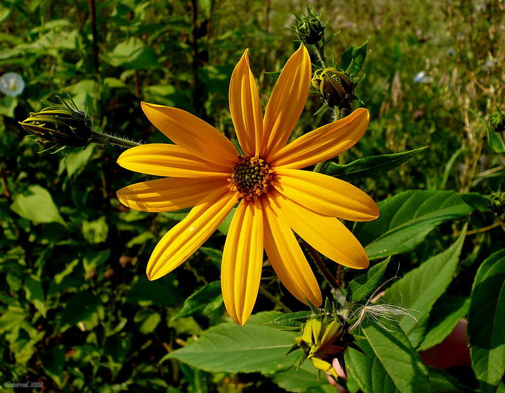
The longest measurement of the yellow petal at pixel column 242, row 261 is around 3.7 centimeters.
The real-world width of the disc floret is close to 1.5 centimeters.
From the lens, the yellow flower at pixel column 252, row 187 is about 18.9 centimeters away.
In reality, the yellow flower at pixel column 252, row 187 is 8.6 centimeters wide.
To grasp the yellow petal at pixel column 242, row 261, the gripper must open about 1.2 centimeters.
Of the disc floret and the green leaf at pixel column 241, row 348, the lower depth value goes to the disc floret.
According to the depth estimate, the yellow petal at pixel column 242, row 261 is 17.7 centimeters from the camera.
